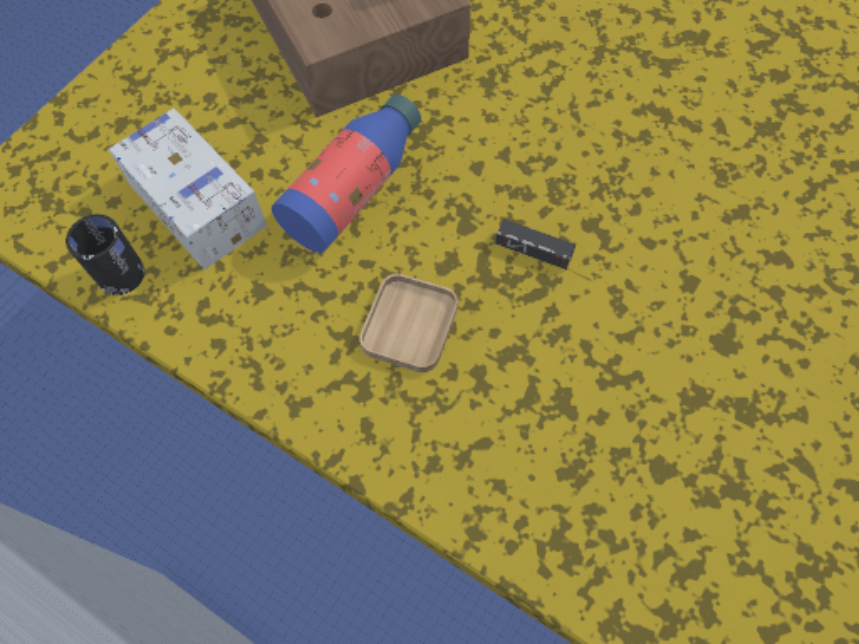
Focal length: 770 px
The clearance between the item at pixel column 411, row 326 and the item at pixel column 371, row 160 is 4.7cm.
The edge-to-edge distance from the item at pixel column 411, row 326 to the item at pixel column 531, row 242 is 5.5cm.
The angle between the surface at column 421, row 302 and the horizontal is 0 degrees.
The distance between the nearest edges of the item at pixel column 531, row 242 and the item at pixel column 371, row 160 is 9.0cm.
